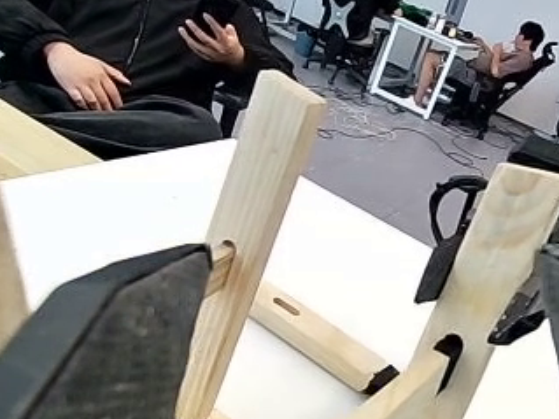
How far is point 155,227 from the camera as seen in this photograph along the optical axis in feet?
1.896

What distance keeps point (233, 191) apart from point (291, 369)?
232 mm

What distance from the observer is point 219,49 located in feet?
4.037

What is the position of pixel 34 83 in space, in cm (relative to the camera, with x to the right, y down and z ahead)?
(-47.1, -24.7, 112.9)

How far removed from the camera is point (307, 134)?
0.252 metres

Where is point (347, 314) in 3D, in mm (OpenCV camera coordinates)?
(70, 108, 538)

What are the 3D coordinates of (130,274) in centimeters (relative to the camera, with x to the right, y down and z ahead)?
(-2.0, 0.9, 7.7)

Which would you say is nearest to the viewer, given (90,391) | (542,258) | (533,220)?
(90,391)

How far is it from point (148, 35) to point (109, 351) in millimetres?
1263

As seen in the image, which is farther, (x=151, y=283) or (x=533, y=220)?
(x=533, y=220)

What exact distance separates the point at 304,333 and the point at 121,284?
40.8 centimetres

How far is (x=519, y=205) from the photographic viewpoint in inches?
8.97

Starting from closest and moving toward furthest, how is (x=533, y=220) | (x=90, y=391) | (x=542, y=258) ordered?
(x=90, y=391) → (x=542, y=258) → (x=533, y=220)

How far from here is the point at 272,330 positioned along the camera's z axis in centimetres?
48.3

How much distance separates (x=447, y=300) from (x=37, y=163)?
53.9 cm

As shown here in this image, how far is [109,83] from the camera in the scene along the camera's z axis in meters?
1.105

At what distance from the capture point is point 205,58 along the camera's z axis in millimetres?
1238

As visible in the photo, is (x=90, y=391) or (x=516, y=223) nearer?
(x=90, y=391)

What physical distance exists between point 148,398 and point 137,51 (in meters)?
1.238

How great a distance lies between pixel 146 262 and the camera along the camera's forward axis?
0.276ft

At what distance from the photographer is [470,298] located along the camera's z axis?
0.250m

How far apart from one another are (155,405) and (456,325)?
21.0 cm
